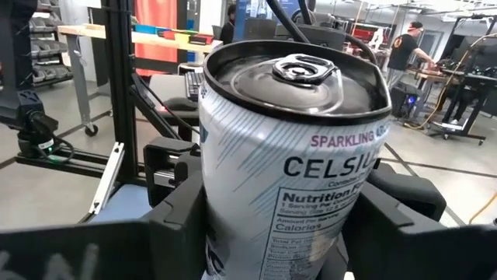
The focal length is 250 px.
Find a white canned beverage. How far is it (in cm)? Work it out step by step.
Location: (273, 85)
Edges: (202, 160), (374, 160)
Size in pixels = 374 - 202 = 172 px
True size ~ 4.8 cm
Depth = focal length * true size / size in pixels = 250 * 4.8 / 172 = 7.0 cm
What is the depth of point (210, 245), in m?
0.089
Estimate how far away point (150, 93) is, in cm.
57.2
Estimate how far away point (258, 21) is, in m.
1.069
